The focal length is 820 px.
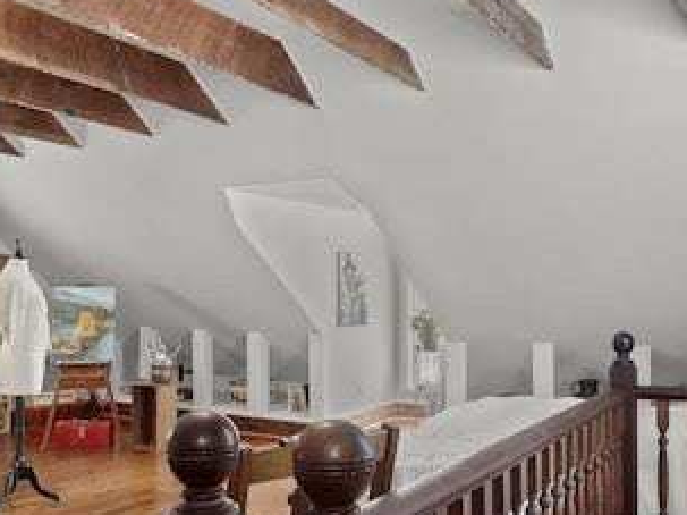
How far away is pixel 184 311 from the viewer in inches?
298

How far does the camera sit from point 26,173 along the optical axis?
21.3ft

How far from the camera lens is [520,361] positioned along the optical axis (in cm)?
576

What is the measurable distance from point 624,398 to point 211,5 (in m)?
2.67

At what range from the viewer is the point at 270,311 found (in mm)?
7044

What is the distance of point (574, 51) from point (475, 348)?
8.87 ft

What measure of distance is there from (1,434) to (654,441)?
5.75 m

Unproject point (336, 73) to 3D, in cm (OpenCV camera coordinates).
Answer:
(-3, -97, 435)

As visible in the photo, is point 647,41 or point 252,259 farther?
point 252,259

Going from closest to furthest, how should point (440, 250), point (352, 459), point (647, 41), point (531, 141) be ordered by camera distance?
1. point (352, 459)
2. point (647, 41)
3. point (531, 141)
4. point (440, 250)

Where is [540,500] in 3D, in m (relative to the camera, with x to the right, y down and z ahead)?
(0.50, 0.62, 2.04)

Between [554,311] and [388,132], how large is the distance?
1.71 metres

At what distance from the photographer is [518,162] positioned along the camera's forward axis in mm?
4322

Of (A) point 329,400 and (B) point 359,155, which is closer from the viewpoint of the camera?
(B) point 359,155

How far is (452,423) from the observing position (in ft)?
12.4

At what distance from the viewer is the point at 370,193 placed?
4997 millimetres

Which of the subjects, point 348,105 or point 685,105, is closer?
point 685,105

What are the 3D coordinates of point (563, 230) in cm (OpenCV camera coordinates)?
(125, -15, 464)

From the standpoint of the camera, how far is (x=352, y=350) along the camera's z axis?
7377 mm

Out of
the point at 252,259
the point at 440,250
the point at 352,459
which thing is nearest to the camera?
the point at 352,459

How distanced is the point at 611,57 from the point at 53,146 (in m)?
4.14

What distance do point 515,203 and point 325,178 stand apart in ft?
4.07

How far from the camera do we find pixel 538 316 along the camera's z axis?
5.37 meters
